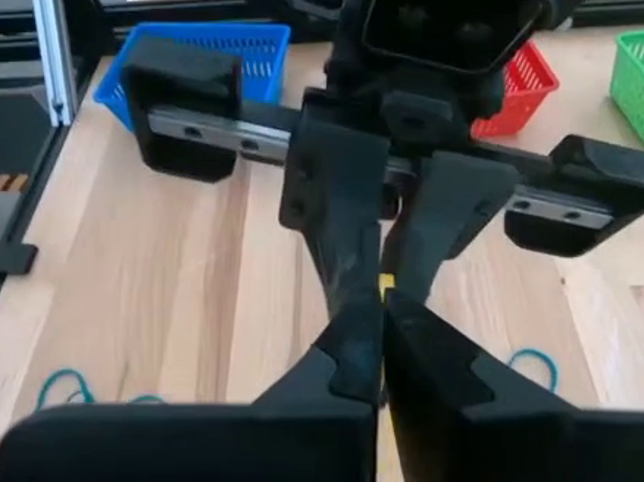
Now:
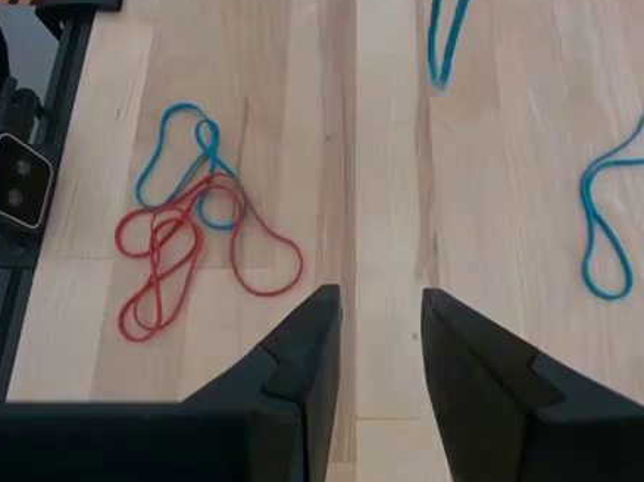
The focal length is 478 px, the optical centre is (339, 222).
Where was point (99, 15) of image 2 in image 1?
[9, 278]
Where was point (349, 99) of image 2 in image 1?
[224, 355]
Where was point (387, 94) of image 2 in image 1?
[260, 348]
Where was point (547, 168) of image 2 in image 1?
hidden
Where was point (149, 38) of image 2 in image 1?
[49, 299]
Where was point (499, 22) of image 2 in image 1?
hidden
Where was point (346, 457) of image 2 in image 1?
out of view
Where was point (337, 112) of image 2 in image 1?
[211, 370]
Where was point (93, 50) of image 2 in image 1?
out of view
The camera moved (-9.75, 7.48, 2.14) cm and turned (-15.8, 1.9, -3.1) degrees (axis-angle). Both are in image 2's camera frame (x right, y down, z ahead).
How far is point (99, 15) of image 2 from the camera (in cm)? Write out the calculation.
In image 1: (9, 278)
Lens distortion: small
With the camera's turn undone = (9, 278) rotated by (15.8, -1.9, 3.1) degrees = (-18, 126)
Disparity in x = -18 − 99 = -117 px
Pixels from centre = -18 − 339 = -357 px
Depth = (focal length × move right − pixels from centre × move ahead) ÷ disparity = (478 × (-9.75) − (-357) × 2.14) ÷ (-117) = (-4660.5 − (-763.98)) ÷ (-117) = -3896.52 ÷ (-117) = 33.3 cm
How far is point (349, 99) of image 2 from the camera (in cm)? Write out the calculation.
In image 1: (224, 355)
Lens distortion: small
With the camera's turn undone = (224, 355) rotated by (15.8, -1.9, 3.1) degrees = (208, 214)
Disparity in x = 208 − 349 = -141 px
Pixels from centre = 208 − 339 = -131 px
Depth = (focal length × move right − pixels from centre × move ahead) ÷ disparity = (478 × (-9.75) − (-131) × 2.14) ÷ (-141) = (-4660.5 − (-280.34)) ÷ (-141) = -4380.16 ÷ (-141) = 31.1 cm
